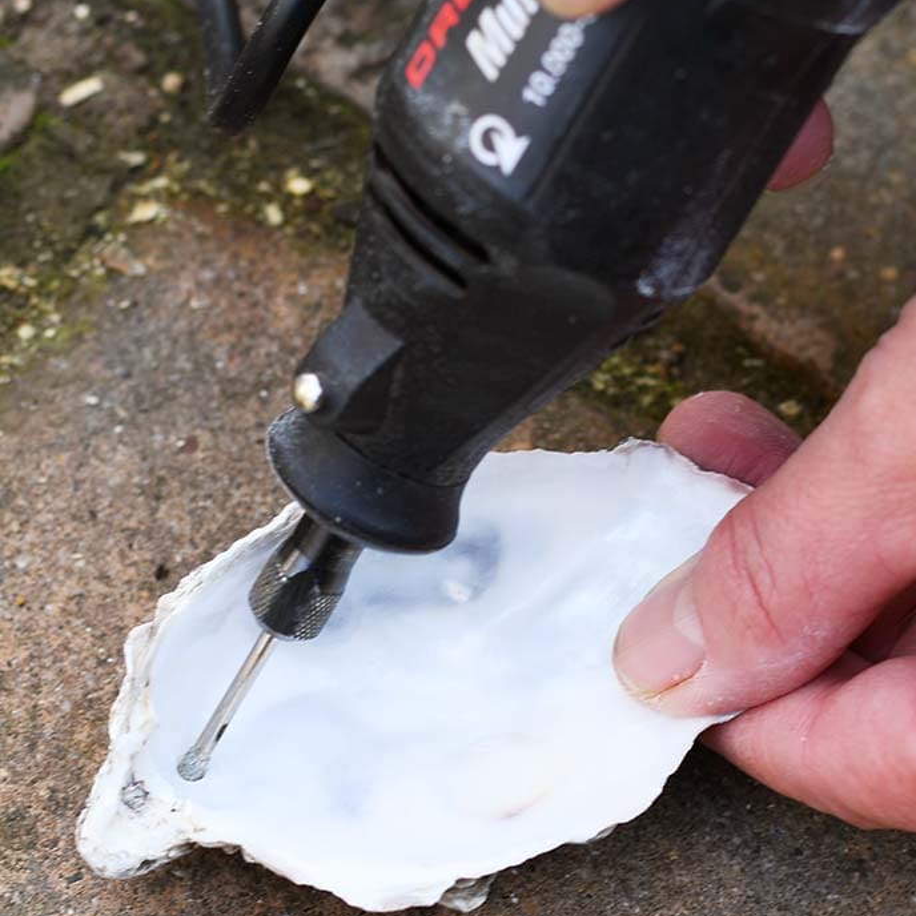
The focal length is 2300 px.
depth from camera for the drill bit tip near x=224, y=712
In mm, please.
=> 286
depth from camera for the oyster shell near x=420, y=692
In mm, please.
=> 304
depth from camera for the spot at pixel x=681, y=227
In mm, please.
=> 241
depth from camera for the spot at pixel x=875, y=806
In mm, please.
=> 276
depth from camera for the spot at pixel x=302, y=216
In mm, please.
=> 358
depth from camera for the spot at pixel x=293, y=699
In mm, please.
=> 300
